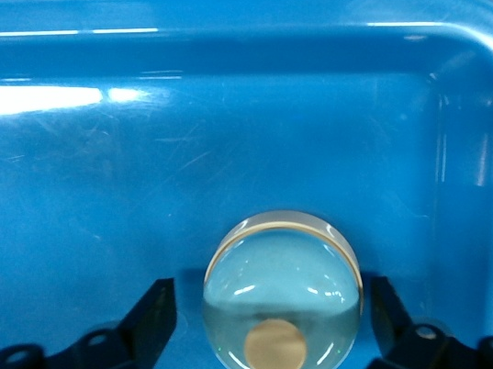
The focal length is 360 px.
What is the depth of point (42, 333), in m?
0.163
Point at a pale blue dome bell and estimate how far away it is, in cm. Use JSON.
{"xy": [284, 293], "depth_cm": 11.7}
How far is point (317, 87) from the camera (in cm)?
13.9
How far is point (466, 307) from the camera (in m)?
0.128
